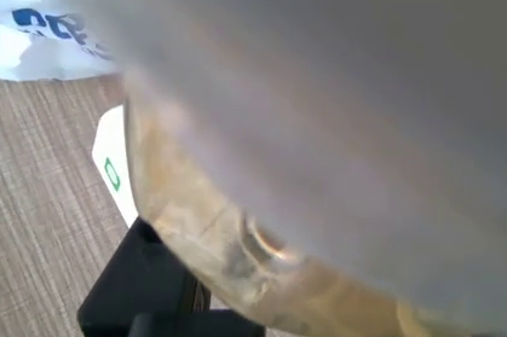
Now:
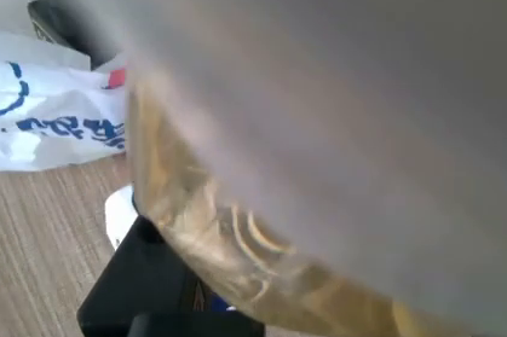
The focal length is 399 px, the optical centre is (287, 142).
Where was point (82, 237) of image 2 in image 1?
[65, 157]
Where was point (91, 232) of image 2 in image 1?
[75, 153]
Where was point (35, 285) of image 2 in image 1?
[11, 201]
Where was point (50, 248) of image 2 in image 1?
[28, 164]
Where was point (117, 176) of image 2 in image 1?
[105, 98]
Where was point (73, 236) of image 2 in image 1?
[54, 155]
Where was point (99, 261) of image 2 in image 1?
[83, 184]
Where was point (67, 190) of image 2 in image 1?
[48, 106]
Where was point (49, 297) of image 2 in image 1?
[26, 215]
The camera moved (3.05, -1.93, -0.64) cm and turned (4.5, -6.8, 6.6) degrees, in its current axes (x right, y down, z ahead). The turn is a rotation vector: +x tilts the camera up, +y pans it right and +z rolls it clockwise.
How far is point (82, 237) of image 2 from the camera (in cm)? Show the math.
Match in image 1: (65, 157)
Lens distortion: small
With the camera's turn undone = (65, 157) rotated by (-4.5, 6.8, -6.6) degrees = (127, 208)
Shift in x = 127 − 82 = 45 px
Pixels from centre = 127 − 287 = -160 px
Depth = (focal length × move right − pixels from centre × move ahead) ÷ shift = (399 × 3.05 − (-160) × (-0.64)) ÷ 45 = (1216.95 − 102.4) ÷ 45 = 1114.55 ÷ 45 = 24.8 cm
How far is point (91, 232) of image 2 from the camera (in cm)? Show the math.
Match in image 1: (75, 153)
Lens distortion: small
With the camera's turn undone = (75, 153) rotated by (-4.5, 6.8, -6.6) degrees = (135, 204)
Shift in x = 135 − 91 = 44 px
Pixels from centre = 135 − 287 = -152 px
Depth = (focal length × move right − pixels from centre × move ahead) ÷ shift = (399 × 3.05 − (-152) × (-0.64)) ÷ 44 = (1216.95 − 97.28) ÷ 44 = 1119.67 ÷ 44 = 25.4 cm
